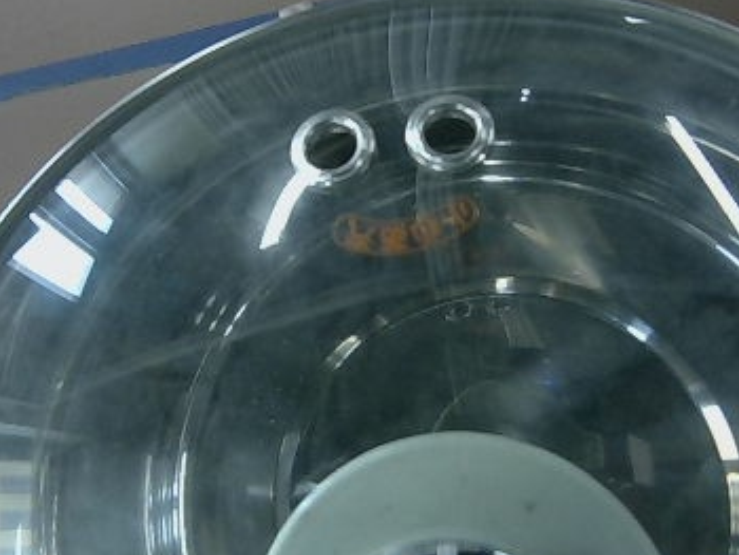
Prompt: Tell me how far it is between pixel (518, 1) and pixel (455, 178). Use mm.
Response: 42 mm.

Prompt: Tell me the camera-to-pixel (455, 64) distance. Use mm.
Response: 202 mm.

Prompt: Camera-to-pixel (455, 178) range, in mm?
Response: 217 mm.

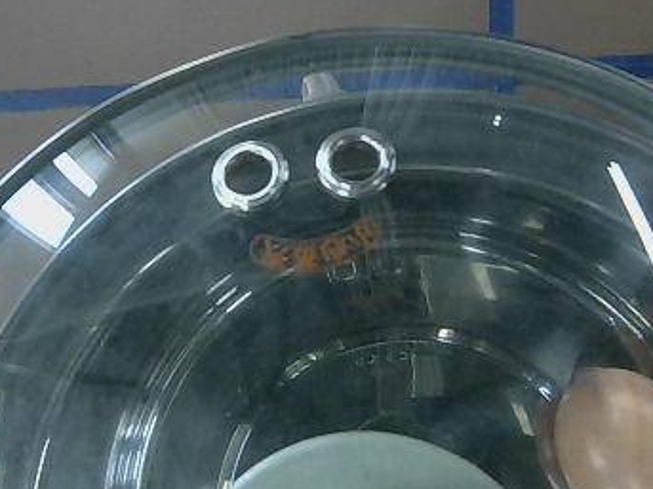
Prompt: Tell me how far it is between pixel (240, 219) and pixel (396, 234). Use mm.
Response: 39 mm.

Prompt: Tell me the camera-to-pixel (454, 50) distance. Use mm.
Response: 197 mm.

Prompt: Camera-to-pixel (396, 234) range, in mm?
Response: 218 mm.

